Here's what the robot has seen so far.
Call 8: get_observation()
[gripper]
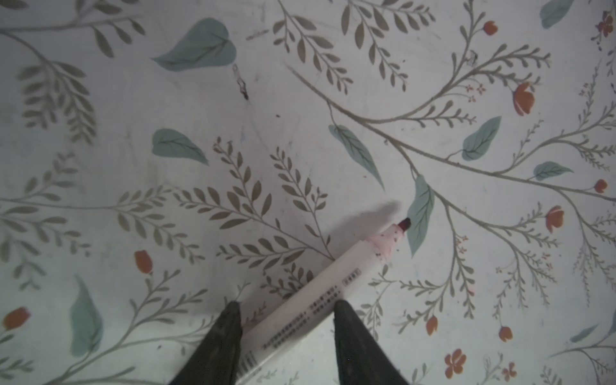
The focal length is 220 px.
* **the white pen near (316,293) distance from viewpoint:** 9.2 cm.
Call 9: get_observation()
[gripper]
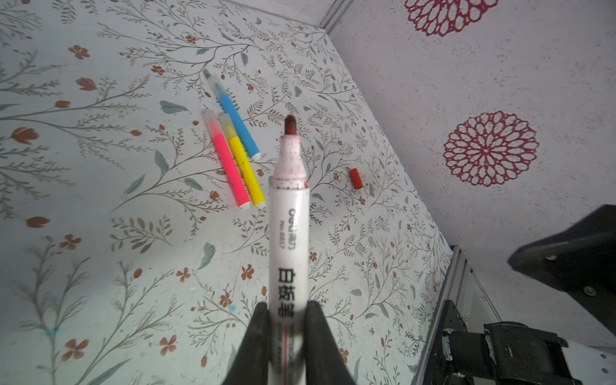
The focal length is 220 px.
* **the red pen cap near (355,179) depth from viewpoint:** 43.5 cm.
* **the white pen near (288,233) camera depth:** 8.1 cm.
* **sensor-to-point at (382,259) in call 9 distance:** 40.6 cm.
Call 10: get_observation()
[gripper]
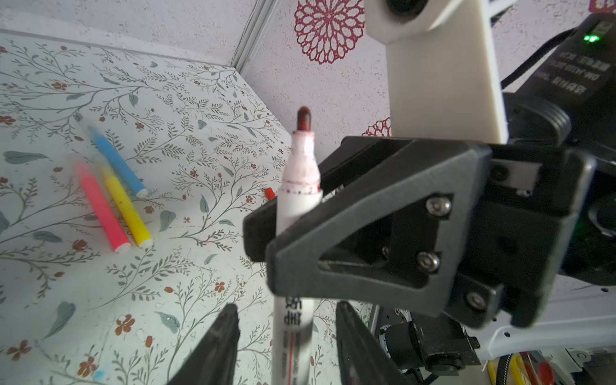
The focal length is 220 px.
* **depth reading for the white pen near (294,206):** 7.1 cm.
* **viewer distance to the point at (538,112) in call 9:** 45.4 cm.
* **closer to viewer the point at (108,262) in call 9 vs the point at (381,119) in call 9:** The point at (108,262) in call 9.
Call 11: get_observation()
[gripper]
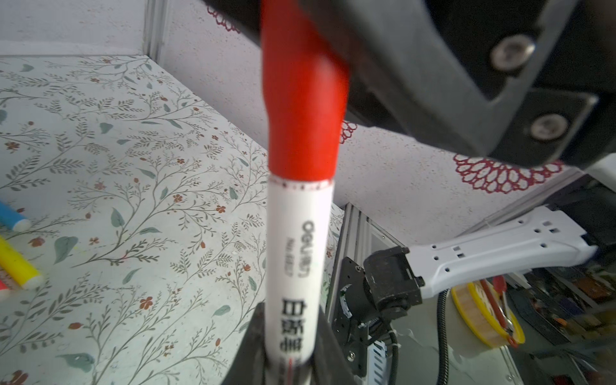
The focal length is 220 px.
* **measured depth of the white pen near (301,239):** 5.4 cm.
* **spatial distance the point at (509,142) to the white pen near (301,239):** 6.9 cm.
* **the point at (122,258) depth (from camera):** 28.2 cm.
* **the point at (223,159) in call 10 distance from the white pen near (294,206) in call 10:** 39.3 cm.
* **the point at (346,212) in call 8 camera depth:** 10.8 cm.
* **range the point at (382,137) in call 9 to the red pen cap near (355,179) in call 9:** 24.6 cm.
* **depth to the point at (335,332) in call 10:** 36.6 cm.
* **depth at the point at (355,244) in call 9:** 37.9 cm.
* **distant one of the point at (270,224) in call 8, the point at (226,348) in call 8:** The point at (270,224) in call 8.
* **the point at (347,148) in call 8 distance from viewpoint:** 10.5 cm.
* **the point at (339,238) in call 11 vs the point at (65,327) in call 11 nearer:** The point at (65,327) in call 11.
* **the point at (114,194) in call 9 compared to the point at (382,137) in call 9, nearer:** The point at (114,194) in call 9.
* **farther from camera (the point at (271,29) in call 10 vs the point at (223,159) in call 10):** The point at (271,29) in call 10.
